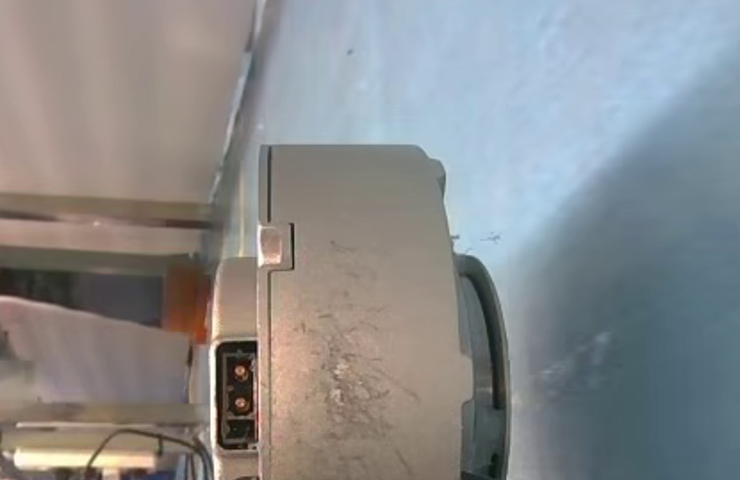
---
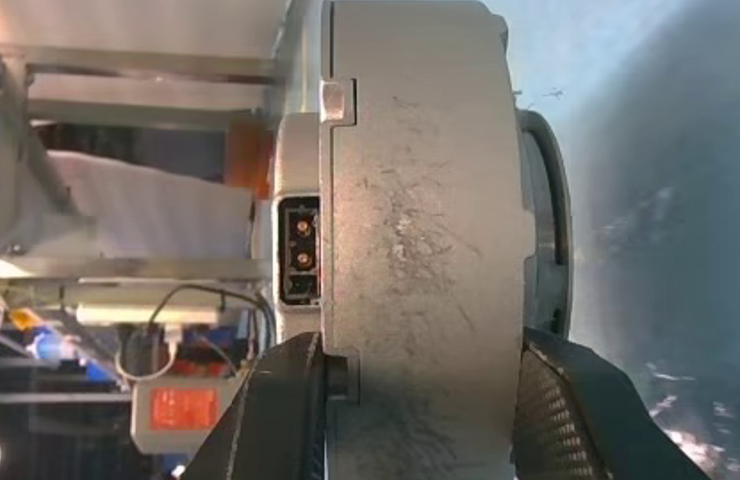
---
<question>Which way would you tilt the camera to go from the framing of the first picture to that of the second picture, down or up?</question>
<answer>down</answer>
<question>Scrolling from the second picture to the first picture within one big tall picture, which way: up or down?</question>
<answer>up</answer>
